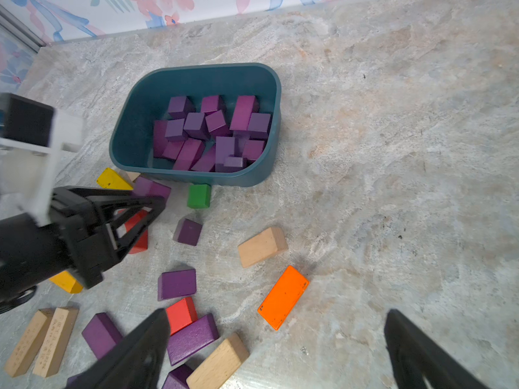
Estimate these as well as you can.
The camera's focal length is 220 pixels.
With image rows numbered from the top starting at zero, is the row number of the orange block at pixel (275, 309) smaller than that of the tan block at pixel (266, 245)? no
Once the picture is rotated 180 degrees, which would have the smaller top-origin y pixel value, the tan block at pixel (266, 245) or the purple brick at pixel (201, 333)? the purple brick
